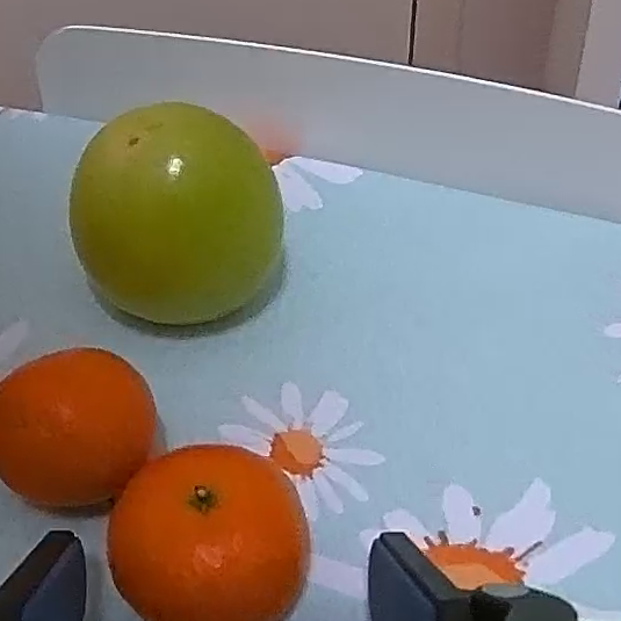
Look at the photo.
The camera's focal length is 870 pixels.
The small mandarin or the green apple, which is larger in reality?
the green apple
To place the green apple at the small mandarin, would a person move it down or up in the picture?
down
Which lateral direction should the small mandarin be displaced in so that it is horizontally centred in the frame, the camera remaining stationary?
right
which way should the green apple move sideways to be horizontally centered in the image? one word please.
right
